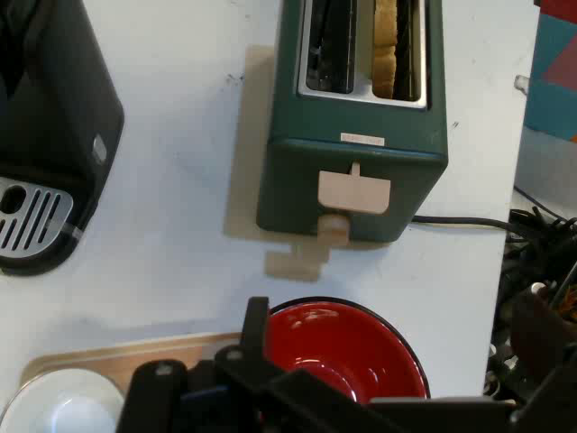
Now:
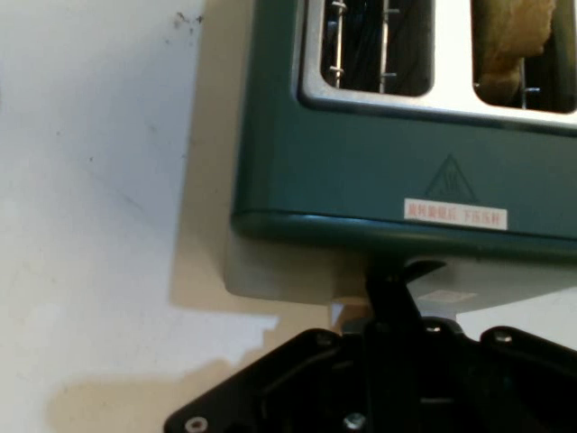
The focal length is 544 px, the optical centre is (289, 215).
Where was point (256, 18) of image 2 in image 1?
[278, 63]
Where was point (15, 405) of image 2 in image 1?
[135, 286]
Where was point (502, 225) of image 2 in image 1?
[382, 144]
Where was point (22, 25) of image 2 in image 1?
[137, 80]
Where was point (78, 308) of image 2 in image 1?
[171, 235]
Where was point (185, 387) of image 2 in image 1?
[232, 280]
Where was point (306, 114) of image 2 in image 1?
[299, 100]
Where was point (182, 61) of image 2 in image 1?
[231, 101]
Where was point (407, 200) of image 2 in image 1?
[341, 133]
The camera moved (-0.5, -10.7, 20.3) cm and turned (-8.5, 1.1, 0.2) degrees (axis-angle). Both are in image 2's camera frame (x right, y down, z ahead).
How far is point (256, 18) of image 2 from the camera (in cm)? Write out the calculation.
Match in image 1: (278, 63)
Lens distortion: small
Without the rotation = (278, 63) rotated by (8.5, -1.1, -0.2) degrees = (266, -29)
Disparity in y = -29 - 18 = -47 px
Pixels from centre = -29 - 215 = -244 px
Depth = (focal length * move down - pixels from centre * move ahead) / disparity = (544 * (-10.7) - (-244) * 20.3) / (-47) = (-5820.8 - (-4953.2)) / (-47) = -867.6 / (-47) = 18.5 cm
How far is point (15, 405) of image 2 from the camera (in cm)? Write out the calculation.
Match in image 1: (135, 286)
Lens distortion: small
Without the rotation = (135, 286) rotated by (8.5, -1.1, -0.2) degrees = (125, 206)
Disparity in y = 206 - 405 = -199 px
Pixels from centre = 206 - 215 = -9 px
Depth = (focal length * move down - pixels from centre * move ahead) / disparity = (544 * (-10.7) - (-9) * 20.3) / (-199) = (-5820.8 - (-182.7)) / (-199) = -5638.1 / (-199) = 28.3 cm
